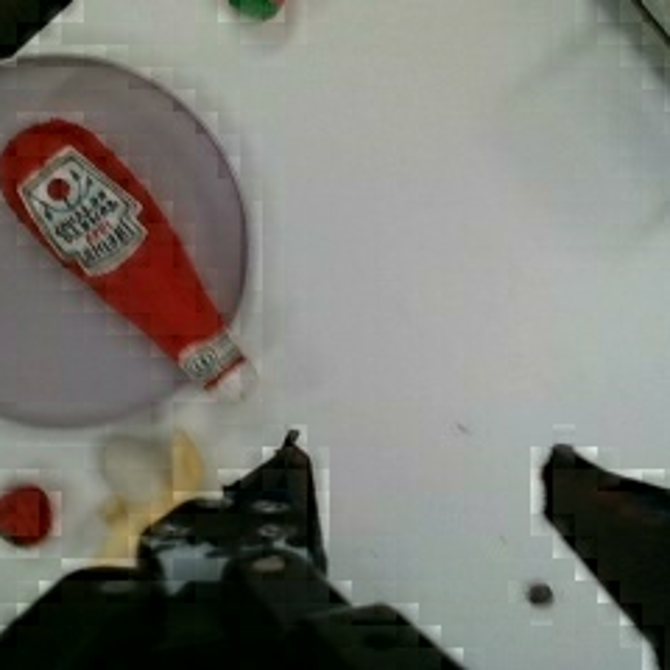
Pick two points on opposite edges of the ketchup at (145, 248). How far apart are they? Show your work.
Physical size ~ 6.2 cm
Opposite edges: (100, 294), (170, 224)
Apparent size = sqrt((170 - 100)**2 + (294 - 224)**2) = 99 px
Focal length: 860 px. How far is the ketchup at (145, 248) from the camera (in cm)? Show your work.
Distance from the camera = focal length * physical size / apparent size = 860 * 6.2 / 99 = 53.9 cm
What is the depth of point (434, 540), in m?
0.582
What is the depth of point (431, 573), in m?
0.582
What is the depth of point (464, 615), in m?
0.582
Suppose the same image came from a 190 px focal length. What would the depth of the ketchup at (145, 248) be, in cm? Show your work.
Distance from the camera = focal length * physical size / apparent size = 190 * 6.2 / 99 = 11.9 cm
